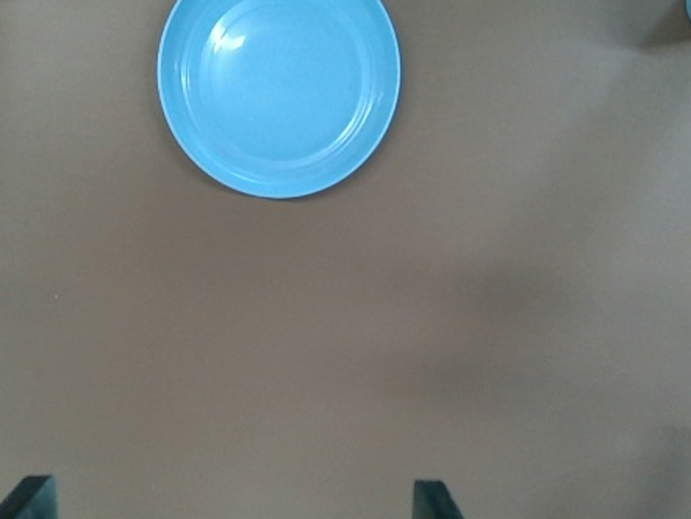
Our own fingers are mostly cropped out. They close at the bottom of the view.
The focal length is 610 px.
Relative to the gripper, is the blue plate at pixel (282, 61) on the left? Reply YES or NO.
NO.

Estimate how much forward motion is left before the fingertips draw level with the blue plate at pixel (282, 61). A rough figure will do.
About 37cm, forward only.

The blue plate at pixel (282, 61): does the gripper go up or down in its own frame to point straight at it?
It's up in the gripper's frame.

